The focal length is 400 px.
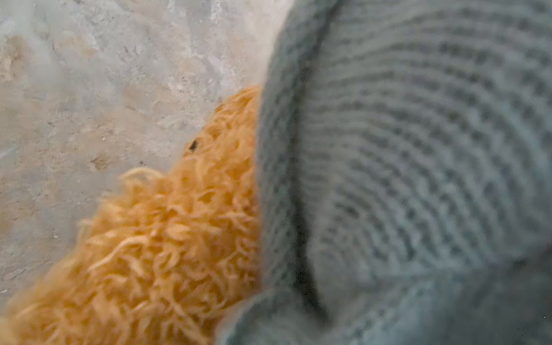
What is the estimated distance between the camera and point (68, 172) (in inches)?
7.72

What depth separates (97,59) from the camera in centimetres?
22.2

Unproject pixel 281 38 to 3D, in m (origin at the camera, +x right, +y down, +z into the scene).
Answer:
(0.001, -0.024, 0.076)

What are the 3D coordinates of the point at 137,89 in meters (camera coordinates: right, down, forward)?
(-0.080, -0.045, 0.233)

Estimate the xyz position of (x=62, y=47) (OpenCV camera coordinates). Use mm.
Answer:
(-112, -61, 212)

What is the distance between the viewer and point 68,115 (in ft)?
0.668

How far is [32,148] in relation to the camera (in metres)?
0.189

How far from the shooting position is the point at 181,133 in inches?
9.60

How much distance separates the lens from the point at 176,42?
0.855ft

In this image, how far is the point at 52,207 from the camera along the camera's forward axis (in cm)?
18.7

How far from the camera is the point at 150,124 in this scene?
0.762 feet

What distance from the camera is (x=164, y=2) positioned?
10.37 inches
